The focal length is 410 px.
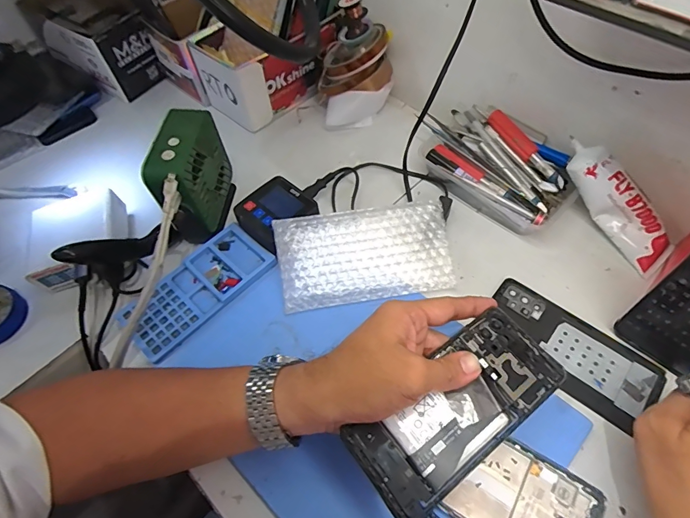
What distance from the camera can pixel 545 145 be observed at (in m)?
0.455

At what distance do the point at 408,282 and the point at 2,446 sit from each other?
0.330m

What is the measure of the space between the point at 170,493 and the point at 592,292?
1.079 meters

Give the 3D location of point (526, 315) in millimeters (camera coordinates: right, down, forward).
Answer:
(175, 54, 389)

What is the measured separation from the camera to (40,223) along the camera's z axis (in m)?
0.459

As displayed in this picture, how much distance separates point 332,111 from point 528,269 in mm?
307

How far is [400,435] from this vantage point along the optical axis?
27.6cm

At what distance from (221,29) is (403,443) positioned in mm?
527

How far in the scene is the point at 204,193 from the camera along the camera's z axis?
16.15 inches

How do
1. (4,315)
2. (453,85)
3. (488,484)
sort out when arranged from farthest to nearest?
1. (453,85)
2. (4,315)
3. (488,484)

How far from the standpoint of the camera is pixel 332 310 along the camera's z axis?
39.2 centimetres

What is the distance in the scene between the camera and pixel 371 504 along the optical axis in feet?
1.004

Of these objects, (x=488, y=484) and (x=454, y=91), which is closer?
(x=488, y=484)

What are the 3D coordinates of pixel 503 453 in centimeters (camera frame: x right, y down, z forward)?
(12.5, 15.3, 31.7)

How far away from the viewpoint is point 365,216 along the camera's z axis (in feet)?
1.334

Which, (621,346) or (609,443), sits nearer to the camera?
(609,443)

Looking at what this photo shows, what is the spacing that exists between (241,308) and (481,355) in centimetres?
22.6

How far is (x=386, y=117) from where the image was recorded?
55.4 centimetres

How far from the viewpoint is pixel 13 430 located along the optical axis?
0.282m

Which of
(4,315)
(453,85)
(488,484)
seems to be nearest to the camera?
(488,484)

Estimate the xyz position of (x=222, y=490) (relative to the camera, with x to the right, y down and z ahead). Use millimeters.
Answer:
(-97, 183, 323)

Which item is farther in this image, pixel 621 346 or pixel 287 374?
pixel 621 346

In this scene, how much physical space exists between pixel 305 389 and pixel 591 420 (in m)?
0.245
